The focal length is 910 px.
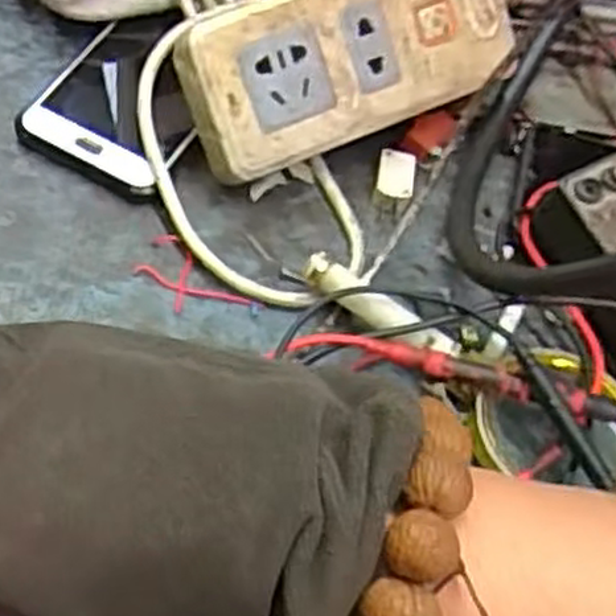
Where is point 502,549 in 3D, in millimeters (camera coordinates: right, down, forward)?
(49, 63, 244)

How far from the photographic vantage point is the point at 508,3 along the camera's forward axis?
45.6cm

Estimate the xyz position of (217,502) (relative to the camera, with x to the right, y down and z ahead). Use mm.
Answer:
(-22, 48, 220)

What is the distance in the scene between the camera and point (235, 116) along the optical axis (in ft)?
1.338

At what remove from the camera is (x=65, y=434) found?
0.756 feet

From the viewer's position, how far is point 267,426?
23.4cm

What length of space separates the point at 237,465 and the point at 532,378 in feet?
0.575

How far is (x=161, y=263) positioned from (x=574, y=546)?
213 millimetres

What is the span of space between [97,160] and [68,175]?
1.5 cm

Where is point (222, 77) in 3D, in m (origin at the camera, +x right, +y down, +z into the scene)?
(-0.038, -0.097, 0.399)

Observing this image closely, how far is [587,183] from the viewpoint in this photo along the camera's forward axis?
0.406 m

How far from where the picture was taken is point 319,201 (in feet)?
1.462

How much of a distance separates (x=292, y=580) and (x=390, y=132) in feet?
0.932

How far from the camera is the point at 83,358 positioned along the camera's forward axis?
0.250 metres

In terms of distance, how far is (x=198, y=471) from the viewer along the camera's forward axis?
22.4 cm

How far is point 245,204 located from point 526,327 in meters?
0.135

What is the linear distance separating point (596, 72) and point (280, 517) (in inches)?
14.73

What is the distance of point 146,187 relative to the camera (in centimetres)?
41.5
